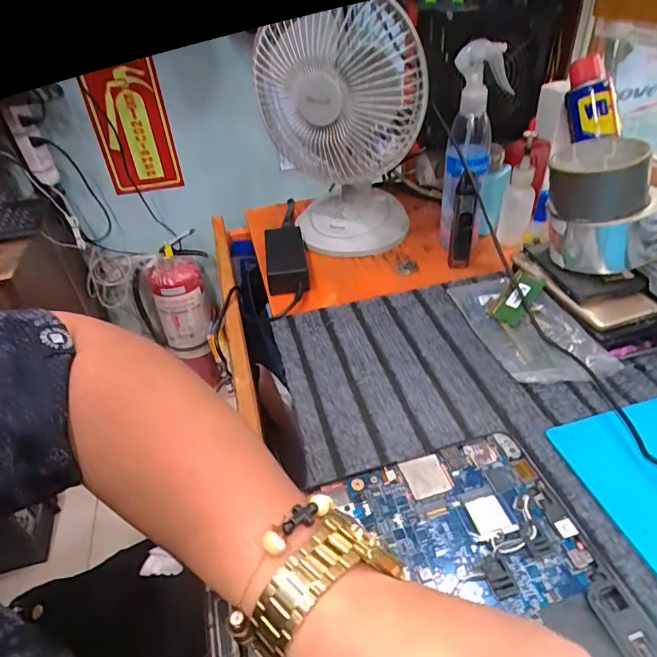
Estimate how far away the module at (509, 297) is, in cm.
46.7
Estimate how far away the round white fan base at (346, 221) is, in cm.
63.5
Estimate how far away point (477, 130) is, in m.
0.497
